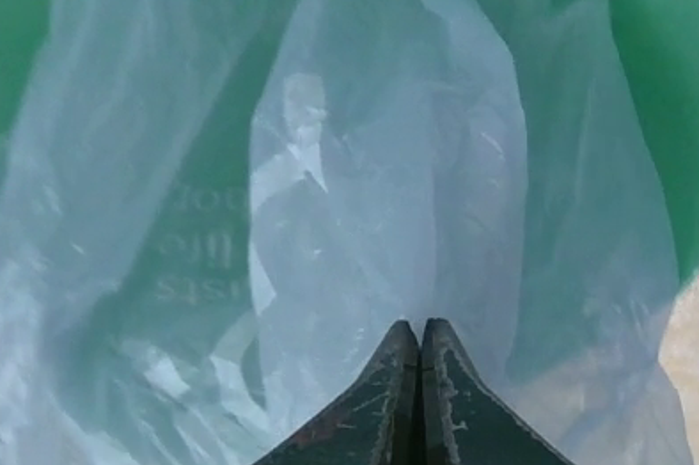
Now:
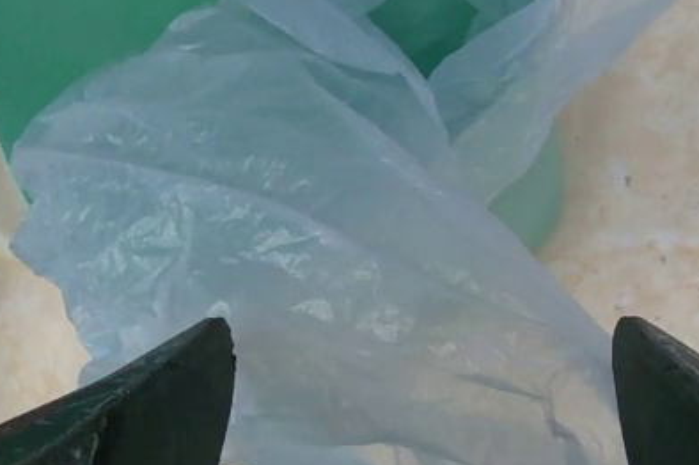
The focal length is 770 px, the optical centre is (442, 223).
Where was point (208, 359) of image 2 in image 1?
on the gripper
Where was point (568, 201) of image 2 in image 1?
hidden
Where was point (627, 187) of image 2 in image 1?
hidden
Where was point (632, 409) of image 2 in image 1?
on the gripper
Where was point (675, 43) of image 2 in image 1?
out of view
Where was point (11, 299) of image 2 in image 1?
out of view
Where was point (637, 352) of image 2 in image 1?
on the gripper
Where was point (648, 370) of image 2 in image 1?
on the gripper
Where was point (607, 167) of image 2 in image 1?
hidden
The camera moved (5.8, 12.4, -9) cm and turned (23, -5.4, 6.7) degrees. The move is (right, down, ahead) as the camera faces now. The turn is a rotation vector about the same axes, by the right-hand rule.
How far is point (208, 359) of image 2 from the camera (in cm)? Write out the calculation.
Same point in image 1: it moves with the camera, so can't triangulate
Estimated depth ≈ 12.9 cm
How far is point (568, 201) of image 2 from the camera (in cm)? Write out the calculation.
Same point in image 1: hidden, so can't triangulate
Estimated depth ≈ 50.6 cm
